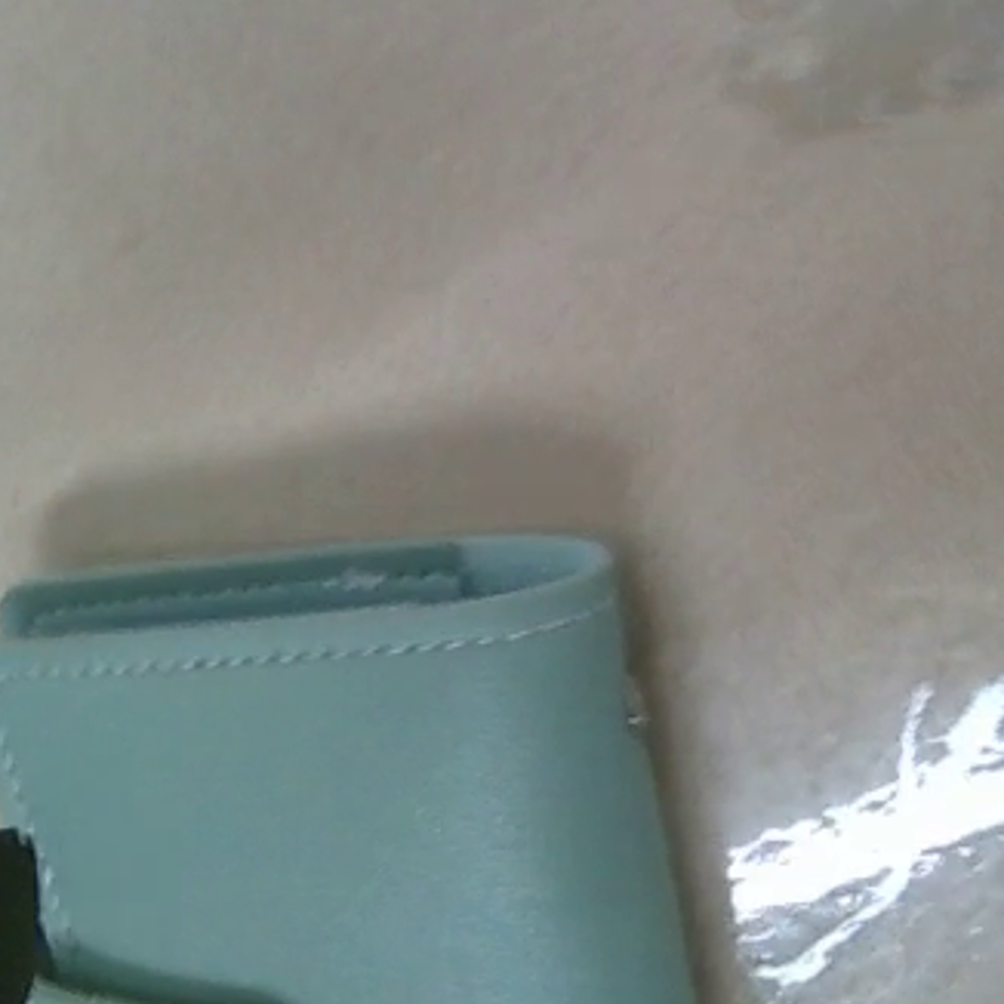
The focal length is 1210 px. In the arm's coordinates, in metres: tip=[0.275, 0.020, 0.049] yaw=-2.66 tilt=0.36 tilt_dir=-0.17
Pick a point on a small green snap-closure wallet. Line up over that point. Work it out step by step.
Small green snap-closure wallet: at (334, 799)
Where the gripper would land: (693, 707)
Offset right in the image ≈ -0.033 m
Offset up in the image ≈ -0.004 m
Image right, in the arm's axes = (cos(yaw), sin(yaw)) = (cos(-2.66), sin(-2.66)) = (-0.886, -0.463)
Image up, in the arm's axes = (-sin(yaw), cos(yaw)) = (0.463, -0.886)
Move = offset right * image right + offset up * image up = -0.033 * (-0.886, -0.463) + (-0.004) * (0.463, -0.886) = (0.027, 0.019) m
Target = tip + move = (0.275, 0.020) + (0.027, 0.019) = (0.302, 0.039) m
Length of the move = sqrt(0.027^2 + 0.019^2) = 0.033 m
Lined up already (within 0.02 m)? 0.033 >= 0.02, so no
